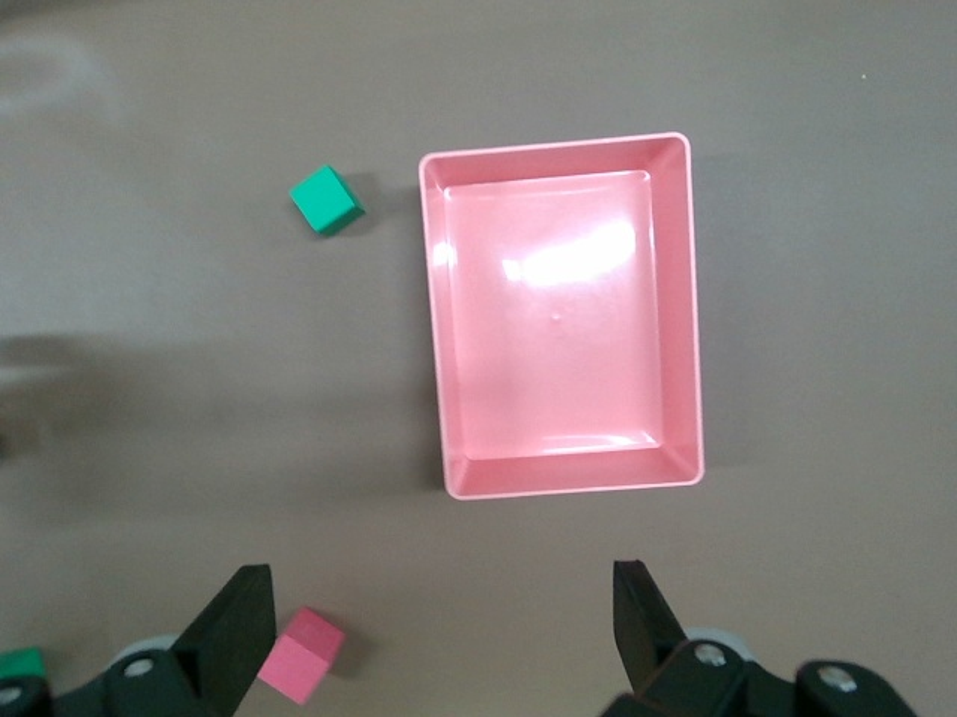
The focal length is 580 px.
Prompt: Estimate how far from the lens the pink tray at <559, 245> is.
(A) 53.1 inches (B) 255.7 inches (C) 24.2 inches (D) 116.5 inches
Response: C

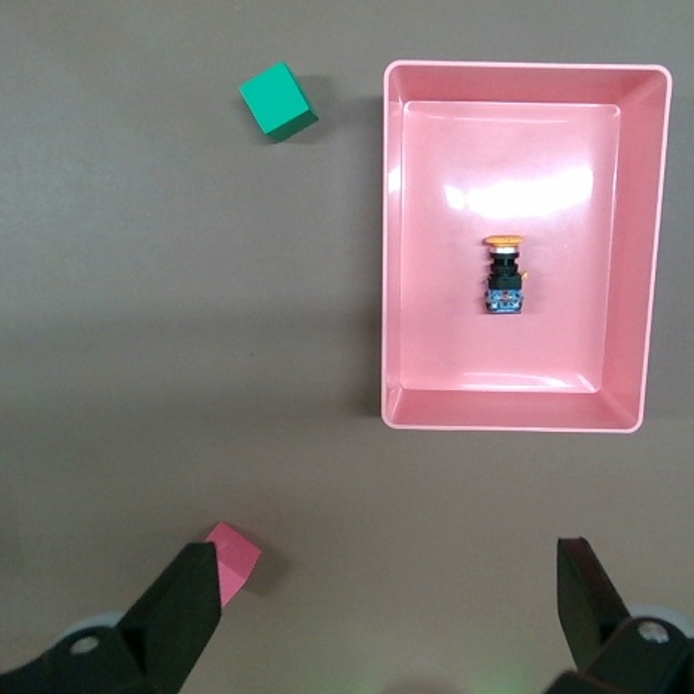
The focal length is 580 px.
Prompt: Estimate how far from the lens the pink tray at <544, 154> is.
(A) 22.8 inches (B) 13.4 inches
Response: A

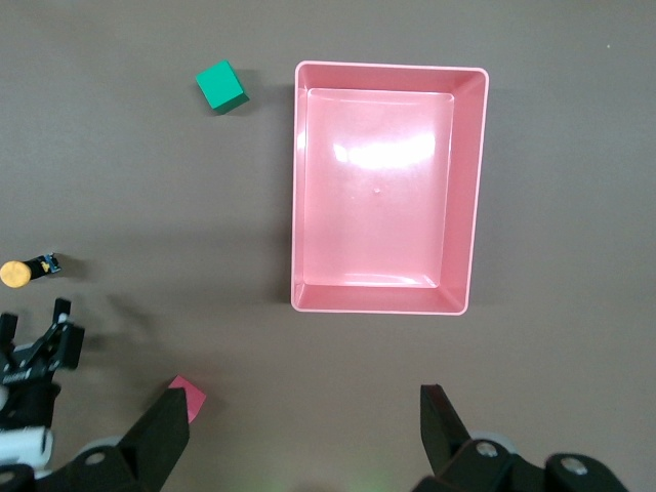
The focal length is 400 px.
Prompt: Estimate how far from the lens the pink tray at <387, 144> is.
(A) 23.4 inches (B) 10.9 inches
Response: A

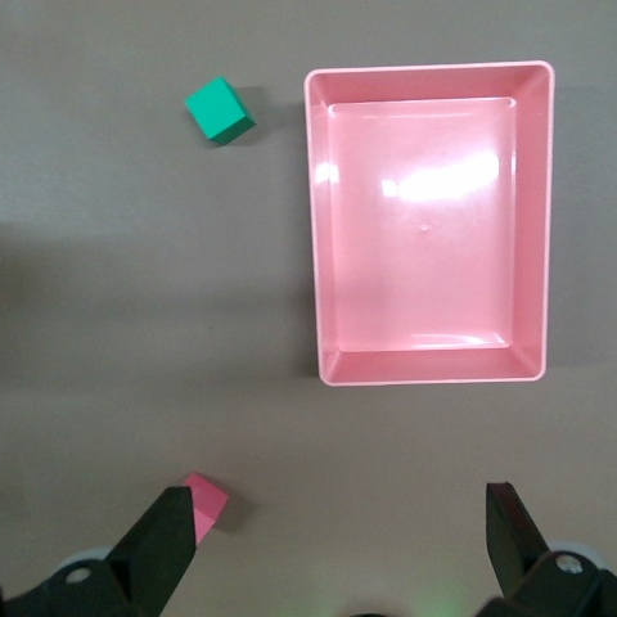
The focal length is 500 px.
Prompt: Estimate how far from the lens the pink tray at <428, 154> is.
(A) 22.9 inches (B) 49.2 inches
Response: A

